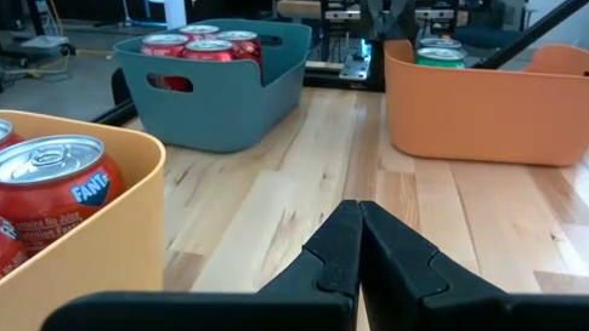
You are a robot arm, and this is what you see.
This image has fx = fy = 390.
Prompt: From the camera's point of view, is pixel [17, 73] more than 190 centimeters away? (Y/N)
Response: Y

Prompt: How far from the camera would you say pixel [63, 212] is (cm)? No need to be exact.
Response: Around 22 centimeters

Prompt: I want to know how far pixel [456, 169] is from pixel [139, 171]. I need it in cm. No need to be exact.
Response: Around 33 centimeters

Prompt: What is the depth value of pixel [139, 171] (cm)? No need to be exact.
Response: Around 27 centimeters

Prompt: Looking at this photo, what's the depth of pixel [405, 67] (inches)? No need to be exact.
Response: Around 17 inches

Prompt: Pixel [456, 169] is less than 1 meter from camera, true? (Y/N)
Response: Y

